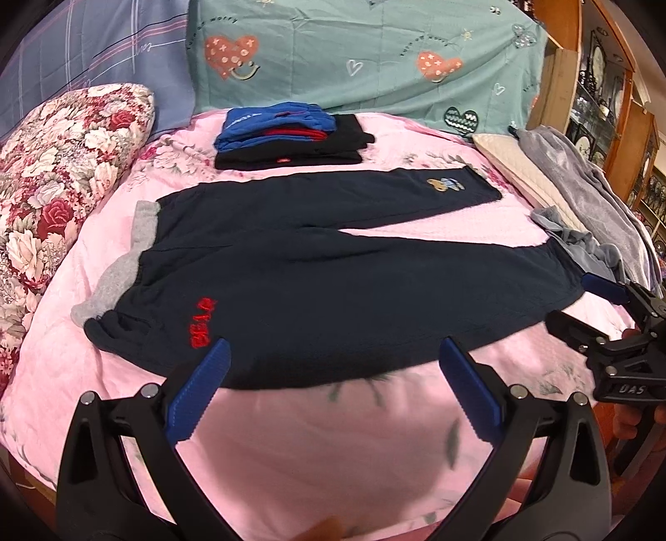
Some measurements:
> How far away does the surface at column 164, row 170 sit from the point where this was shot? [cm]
38.3 cm
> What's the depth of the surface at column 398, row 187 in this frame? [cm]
41.2 cm
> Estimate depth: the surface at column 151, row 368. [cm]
14.4 cm
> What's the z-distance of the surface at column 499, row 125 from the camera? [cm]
70.7 cm
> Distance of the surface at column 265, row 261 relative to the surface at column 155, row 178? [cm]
31.9 cm
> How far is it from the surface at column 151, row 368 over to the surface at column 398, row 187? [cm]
42.1 cm
